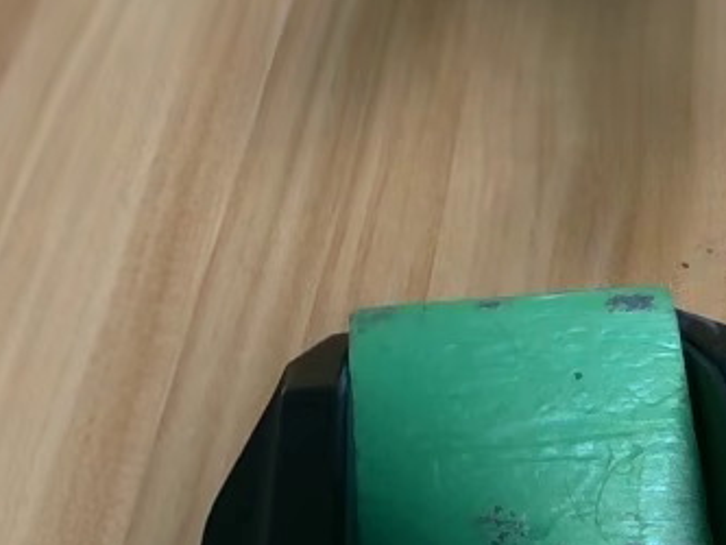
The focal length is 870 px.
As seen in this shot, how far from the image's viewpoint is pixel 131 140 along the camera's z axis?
24.0 cm

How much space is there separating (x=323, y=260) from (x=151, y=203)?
0.161ft

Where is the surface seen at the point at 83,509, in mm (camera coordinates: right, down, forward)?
(-63, 54, 194)

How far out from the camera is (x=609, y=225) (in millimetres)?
215

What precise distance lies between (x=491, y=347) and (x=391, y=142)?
13.4 cm

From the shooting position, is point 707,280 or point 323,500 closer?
point 323,500

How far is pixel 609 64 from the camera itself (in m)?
0.24

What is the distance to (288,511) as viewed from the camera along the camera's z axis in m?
0.09

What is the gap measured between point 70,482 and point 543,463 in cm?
13.1

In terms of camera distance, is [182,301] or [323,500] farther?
[182,301]

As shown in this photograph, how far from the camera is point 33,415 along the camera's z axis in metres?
0.21

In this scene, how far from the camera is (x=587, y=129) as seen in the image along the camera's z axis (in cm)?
22.9

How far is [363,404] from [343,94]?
149 mm

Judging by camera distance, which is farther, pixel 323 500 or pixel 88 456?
pixel 88 456

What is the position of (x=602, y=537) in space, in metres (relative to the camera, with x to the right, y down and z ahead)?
(0.029, 0.032, 0.100)

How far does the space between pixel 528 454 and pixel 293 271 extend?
125 mm

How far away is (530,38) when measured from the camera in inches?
9.65

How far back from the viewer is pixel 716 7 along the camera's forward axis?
9.72 inches

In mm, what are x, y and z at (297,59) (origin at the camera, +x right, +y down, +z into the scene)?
(-18, -60, 250)

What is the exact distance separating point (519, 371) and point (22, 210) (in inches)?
6.60

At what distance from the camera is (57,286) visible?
0.22 m
